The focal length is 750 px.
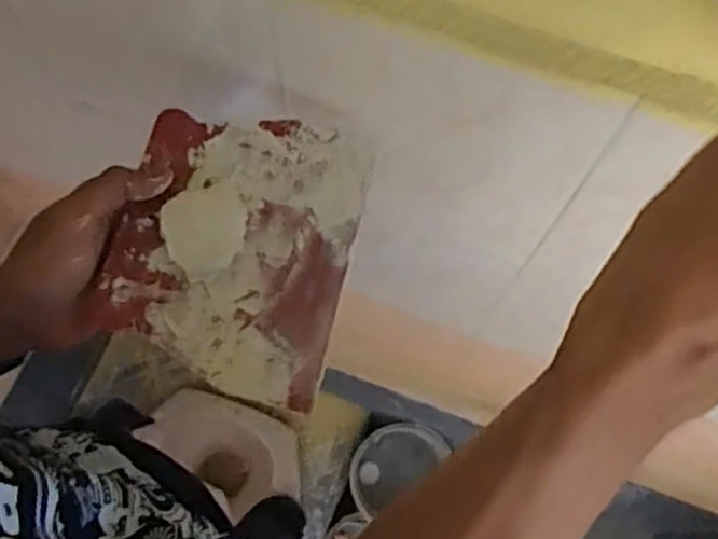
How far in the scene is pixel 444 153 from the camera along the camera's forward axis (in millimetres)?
483

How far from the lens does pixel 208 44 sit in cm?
48.4

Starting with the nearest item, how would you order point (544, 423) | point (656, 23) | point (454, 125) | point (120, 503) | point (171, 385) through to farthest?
point (544, 423) → point (656, 23) → point (120, 503) → point (454, 125) → point (171, 385)

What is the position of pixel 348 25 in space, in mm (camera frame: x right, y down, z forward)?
(-5, -130, 399)

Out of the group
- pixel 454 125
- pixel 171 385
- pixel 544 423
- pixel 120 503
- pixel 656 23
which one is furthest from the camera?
pixel 171 385

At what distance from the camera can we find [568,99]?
388 mm

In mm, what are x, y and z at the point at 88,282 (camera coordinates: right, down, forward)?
(-151, 8, 420)

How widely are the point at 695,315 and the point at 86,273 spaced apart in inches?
12.48

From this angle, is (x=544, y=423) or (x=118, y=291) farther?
(x=118, y=291)

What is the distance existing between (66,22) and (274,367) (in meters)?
0.307

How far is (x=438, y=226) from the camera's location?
0.600 metres

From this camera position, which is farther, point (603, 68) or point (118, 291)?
point (118, 291)

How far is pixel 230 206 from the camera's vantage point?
1.451ft

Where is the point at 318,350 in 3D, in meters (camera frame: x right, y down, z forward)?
(-0.023, 0.047, 0.435)

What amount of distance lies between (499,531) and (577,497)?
0.032m

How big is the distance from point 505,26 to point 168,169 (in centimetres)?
20.7

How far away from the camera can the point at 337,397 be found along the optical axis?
5.367 ft

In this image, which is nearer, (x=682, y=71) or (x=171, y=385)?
(x=682, y=71)

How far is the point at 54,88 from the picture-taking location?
2.121ft

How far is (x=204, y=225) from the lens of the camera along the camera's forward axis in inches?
17.20

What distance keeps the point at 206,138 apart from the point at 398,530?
25.7cm

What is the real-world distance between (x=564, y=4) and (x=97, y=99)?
1.382 feet

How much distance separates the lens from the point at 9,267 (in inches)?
16.29
